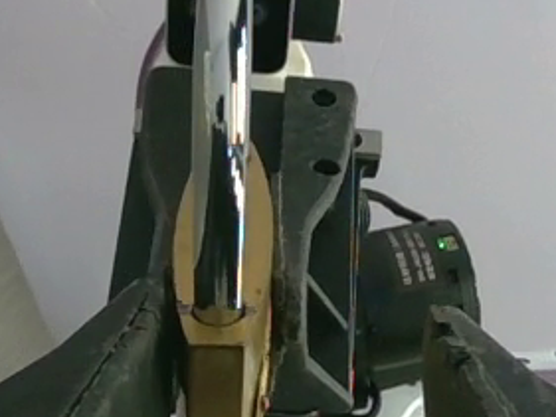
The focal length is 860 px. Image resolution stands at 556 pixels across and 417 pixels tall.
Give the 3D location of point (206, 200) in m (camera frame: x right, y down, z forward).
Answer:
(-0.011, -0.001, 0.140)

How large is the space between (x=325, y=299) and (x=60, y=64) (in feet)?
1.834

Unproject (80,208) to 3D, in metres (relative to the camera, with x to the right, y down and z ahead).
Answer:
(-0.173, 0.000, 0.762)

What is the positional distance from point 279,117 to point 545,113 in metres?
0.557

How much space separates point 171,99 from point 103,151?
1.696 ft

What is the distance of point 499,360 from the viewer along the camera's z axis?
0.358 ft

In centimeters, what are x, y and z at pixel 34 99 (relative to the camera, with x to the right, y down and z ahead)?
(-20.7, -9.3, 74.5)

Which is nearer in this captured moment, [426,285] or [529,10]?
[426,285]

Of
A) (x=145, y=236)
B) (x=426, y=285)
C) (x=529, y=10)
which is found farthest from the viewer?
(x=529, y=10)

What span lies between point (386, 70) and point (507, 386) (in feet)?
2.188

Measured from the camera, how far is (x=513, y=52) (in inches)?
29.34

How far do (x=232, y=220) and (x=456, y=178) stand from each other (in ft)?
2.125

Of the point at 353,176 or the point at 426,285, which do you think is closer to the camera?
the point at 353,176

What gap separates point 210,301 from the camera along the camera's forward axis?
14.0cm

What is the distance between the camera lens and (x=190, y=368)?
5.55 inches

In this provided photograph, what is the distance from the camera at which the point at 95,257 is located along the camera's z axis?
77.1cm

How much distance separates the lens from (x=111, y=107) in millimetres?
748

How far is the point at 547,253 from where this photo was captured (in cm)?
77.7

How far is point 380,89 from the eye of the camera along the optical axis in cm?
75.0

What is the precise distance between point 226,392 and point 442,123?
0.642m

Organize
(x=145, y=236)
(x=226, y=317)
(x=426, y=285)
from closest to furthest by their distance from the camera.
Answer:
1. (x=226, y=317)
2. (x=145, y=236)
3. (x=426, y=285)

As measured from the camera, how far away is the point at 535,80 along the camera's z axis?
0.749 meters
